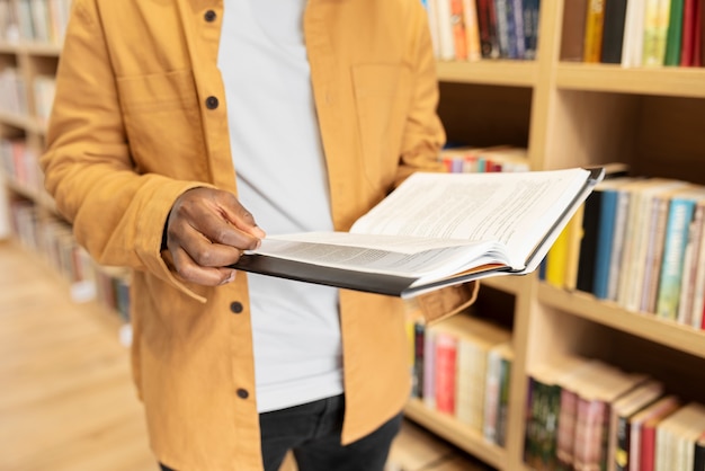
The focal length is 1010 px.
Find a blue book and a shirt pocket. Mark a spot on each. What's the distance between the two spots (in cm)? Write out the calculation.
Blue book: at (606, 233), depth ~ 160.4 cm
Shirt pocket: at (382, 117), depth ~ 133.7 cm
Offset across the image ~ 39.6 cm
Depth offset = 160.4 - 133.7 = 26.7 cm
Straight-line distance = sqrt(offset across the image**2 + depth offset**2) = sqrt(39.6**2 + 26.7**2) = 47.8 cm
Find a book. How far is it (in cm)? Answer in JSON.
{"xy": [435, 232], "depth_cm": 114.4}
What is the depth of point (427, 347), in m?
1.994
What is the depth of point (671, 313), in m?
1.545
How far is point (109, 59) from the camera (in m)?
1.237
